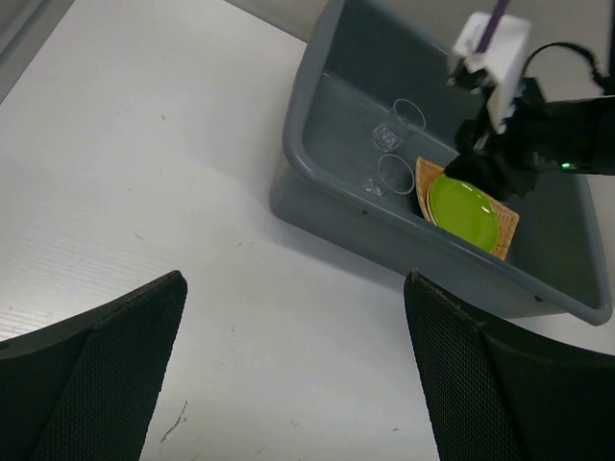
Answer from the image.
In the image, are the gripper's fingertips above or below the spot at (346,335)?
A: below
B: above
B

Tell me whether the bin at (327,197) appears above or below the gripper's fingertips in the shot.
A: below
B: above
B

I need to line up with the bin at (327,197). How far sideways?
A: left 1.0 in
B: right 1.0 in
B

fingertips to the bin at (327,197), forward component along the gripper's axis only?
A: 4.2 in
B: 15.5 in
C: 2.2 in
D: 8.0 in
D

